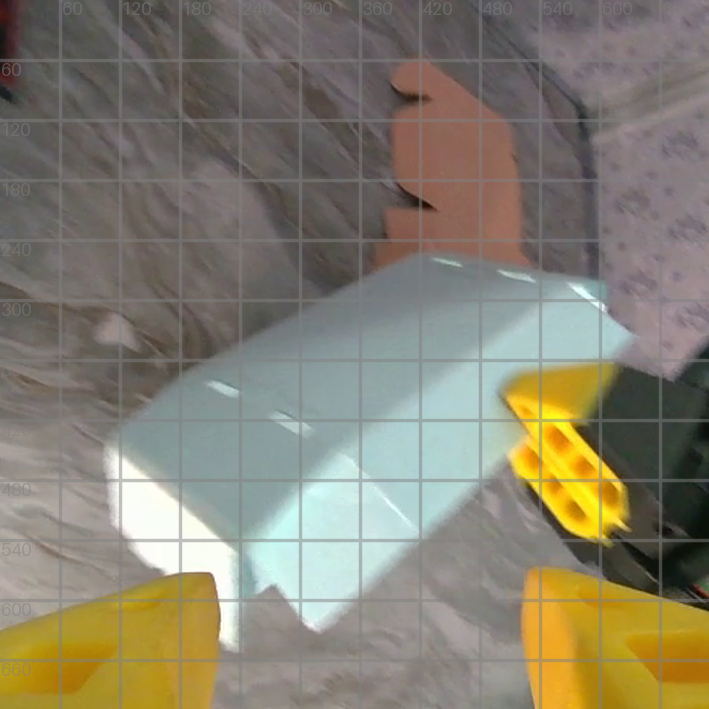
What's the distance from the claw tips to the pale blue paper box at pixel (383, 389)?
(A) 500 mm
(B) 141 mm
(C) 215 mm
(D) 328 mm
(B)
